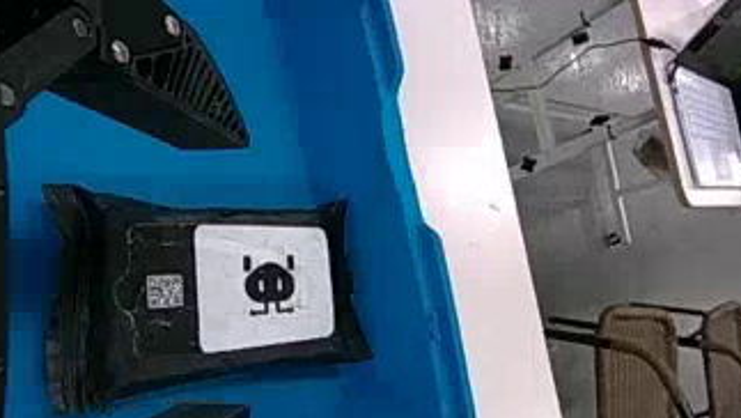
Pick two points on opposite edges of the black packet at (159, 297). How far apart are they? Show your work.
Real span ≈ 13.2 cm
Endpoints: (55, 299), (348, 295)
Span in pixels = √((348 - 55)² + (299 - 295)²) = 293 px
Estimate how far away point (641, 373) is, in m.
1.269
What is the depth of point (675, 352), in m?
1.420
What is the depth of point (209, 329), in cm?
20.4
